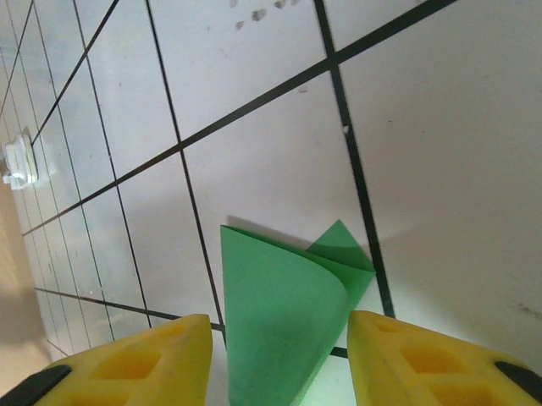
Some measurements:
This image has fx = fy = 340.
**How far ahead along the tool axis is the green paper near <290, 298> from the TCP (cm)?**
3.5

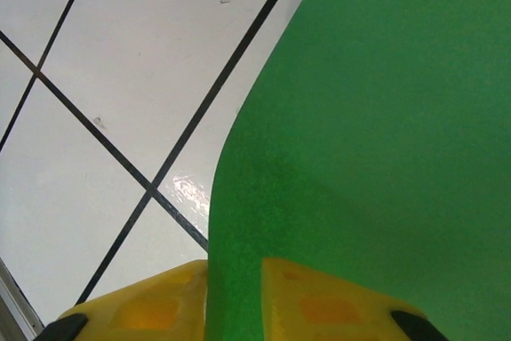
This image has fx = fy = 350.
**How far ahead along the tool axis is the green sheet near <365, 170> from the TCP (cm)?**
2.2

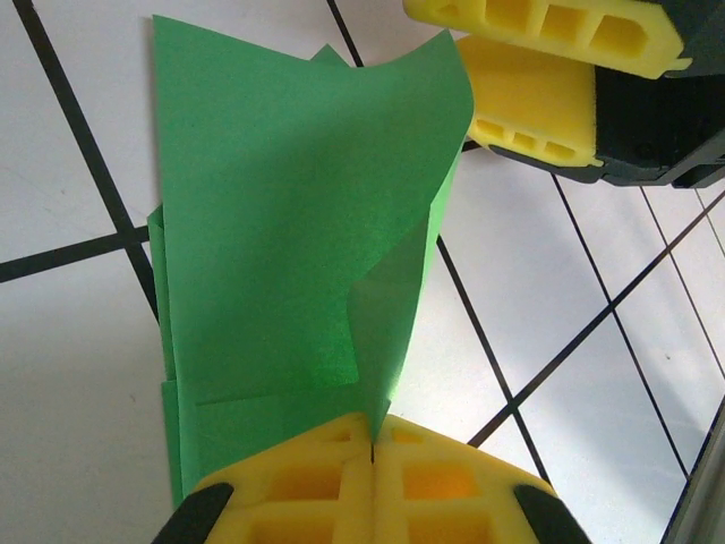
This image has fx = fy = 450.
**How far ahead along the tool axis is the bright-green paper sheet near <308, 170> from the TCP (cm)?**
6.4

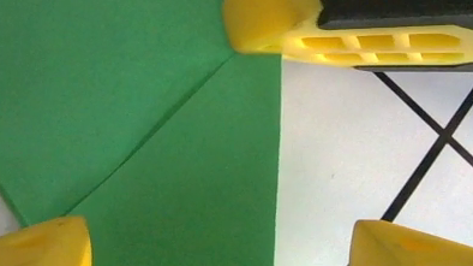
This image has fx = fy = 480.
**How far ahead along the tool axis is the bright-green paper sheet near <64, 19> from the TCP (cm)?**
9.1

